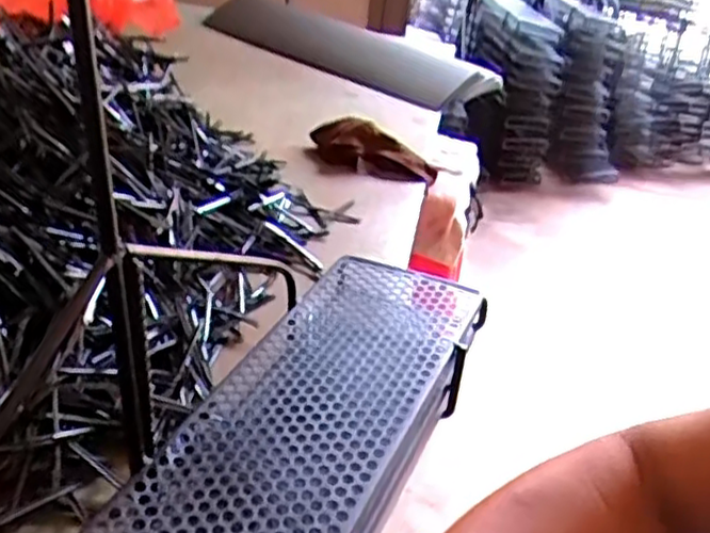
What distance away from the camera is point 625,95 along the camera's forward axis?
2345mm

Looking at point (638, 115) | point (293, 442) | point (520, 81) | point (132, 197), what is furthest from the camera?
point (638, 115)

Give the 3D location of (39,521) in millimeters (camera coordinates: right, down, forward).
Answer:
(-222, 180, 528)

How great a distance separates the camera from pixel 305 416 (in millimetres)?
528

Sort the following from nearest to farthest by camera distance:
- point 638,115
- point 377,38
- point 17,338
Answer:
1. point 17,338
2. point 377,38
3. point 638,115

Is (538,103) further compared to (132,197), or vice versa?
(538,103)

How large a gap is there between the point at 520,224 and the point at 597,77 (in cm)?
51.9

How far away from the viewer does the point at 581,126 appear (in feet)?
7.054

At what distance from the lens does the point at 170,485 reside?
46.8 cm

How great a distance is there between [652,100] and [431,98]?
134.1 cm

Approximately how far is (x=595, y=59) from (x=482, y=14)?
1.444 ft

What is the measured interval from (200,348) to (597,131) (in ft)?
5.936

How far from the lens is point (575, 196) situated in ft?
7.196

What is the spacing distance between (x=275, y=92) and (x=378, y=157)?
0.834 ft

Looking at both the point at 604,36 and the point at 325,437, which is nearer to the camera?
the point at 325,437

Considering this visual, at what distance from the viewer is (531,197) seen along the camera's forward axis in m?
2.074

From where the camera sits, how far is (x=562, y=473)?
34.3cm

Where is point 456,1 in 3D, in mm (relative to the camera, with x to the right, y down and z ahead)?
(256, -667, 1888)

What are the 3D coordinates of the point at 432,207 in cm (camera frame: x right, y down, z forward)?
(12.4, -9.5, 120.1)

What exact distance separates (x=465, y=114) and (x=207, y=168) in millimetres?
1068

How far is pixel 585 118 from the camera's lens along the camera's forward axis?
2.140 meters

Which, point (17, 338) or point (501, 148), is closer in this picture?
point (17, 338)

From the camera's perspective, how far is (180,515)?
449mm
